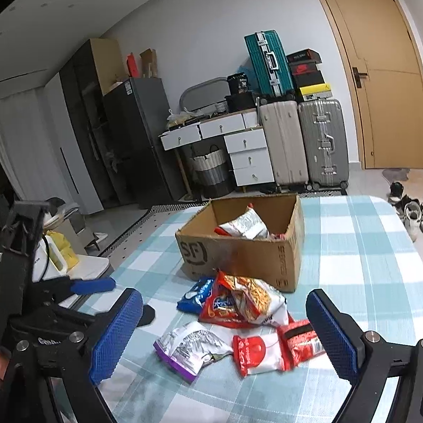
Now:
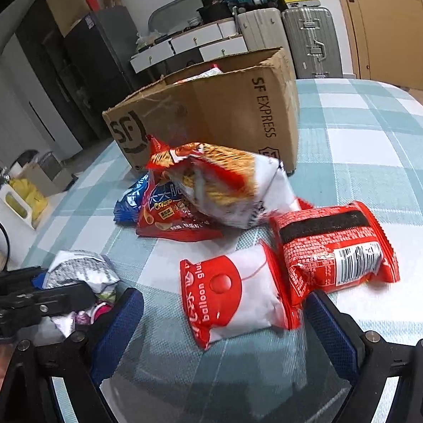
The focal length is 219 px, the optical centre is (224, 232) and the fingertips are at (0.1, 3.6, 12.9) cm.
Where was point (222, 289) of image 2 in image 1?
[257, 350]
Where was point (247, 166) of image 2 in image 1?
[266, 303]
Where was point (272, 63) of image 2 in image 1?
[289, 236]
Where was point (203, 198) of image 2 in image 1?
[244, 310]
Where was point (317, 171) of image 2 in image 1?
[308, 290]
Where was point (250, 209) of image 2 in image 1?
[264, 318]
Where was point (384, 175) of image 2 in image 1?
[349, 291]
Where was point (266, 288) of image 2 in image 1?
[276, 352]
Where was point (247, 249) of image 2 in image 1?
[269, 335]
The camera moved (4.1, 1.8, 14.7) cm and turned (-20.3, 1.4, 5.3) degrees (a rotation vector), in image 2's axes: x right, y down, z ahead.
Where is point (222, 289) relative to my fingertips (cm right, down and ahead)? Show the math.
Match in image 1: (257, 350)
Lens distortion: too large to triangulate
Depth ≈ 11.4 cm
Right of the camera = (x − centre x) × depth ÷ focal length = (222 − 224) × 11.4 ÷ 219 = -0.1 cm
Down from the camera = (y − centre y) × depth ÷ focal length = (289 − 232) × 11.4 ÷ 219 = 3.0 cm
Offset = (right, down, depth) − fingertips = (-0.1, 3.0, 11.4) − (0.1, 3.6, 12.9) = (-0.2, -0.6, -1.5) cm
Is that point where the fingertips would close? yes
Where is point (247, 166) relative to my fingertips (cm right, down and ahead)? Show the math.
Match in image 1: (266, 303)
Lens distortion: too large to triangulate
Depth ≈ 12.1 cm
Right of the camera ≈ 1.3 cm
Down from the camera ≈ -3.8 cm
Offset = (right, down, depth) − fingertips = (1.3, -3.8, 12.1) − (0.1, 3.6, 12.9) = (1.2, -7.4, -0.8) cm
Is that point where the fingertips would close? no
